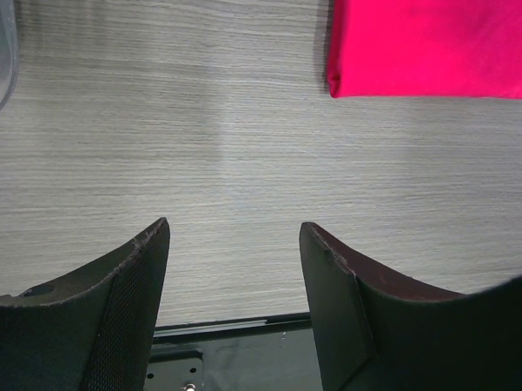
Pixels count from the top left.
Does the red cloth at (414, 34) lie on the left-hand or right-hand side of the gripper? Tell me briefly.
For the red cloth at (414, 34), it's right.
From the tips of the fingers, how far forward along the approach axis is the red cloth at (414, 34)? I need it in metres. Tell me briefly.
Estimated 0.175 m.
